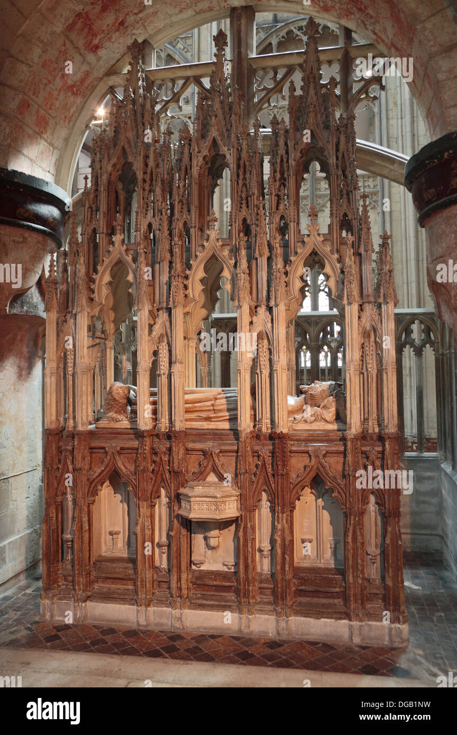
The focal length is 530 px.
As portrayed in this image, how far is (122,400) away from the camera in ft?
22.7

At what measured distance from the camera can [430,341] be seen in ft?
33.8

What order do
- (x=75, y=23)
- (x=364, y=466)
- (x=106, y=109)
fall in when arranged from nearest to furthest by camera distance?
(x=364, y=466), (x=75, y=23), (x=106, y=109)

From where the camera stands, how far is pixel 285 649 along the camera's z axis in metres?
5.87

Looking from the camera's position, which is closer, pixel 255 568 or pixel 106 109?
pixel 255 568

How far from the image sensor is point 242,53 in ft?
27.6

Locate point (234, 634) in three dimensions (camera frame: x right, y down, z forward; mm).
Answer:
(75, 3165, 6227)

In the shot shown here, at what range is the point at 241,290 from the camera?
643 centimetres

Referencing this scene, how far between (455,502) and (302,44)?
50.7 ft

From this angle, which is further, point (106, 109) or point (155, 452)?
point (106, 109)

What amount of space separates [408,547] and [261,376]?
5348 mm

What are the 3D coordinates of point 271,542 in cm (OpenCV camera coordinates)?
(53, 216, 650)

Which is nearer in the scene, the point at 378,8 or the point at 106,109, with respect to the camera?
the point at 378,8

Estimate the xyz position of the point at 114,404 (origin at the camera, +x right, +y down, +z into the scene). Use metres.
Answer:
(-1.50, 0.49, 6.91)

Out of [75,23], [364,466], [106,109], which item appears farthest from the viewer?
[106,109]

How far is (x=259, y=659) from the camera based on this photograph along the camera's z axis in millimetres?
5621

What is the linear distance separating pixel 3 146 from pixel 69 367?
3.22 meters

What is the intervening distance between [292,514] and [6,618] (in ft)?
12.7

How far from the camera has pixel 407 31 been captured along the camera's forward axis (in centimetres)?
671

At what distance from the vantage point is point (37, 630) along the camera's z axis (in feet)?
20.9

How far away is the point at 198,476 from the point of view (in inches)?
255

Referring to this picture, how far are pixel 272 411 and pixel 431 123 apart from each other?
440cm

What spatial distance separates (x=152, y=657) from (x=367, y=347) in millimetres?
4220
